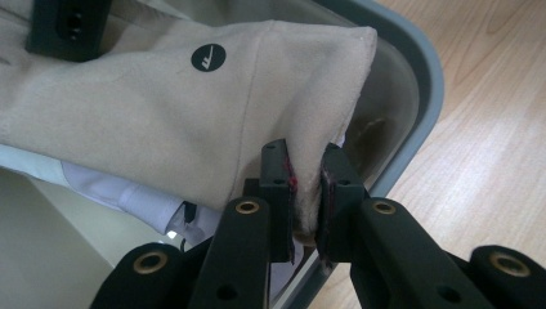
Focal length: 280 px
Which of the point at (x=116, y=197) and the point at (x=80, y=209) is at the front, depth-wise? The point at (x=116, y=197)
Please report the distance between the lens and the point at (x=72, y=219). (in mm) 193 mm
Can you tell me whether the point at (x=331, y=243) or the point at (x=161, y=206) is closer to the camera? The point at (x=331, y=243)
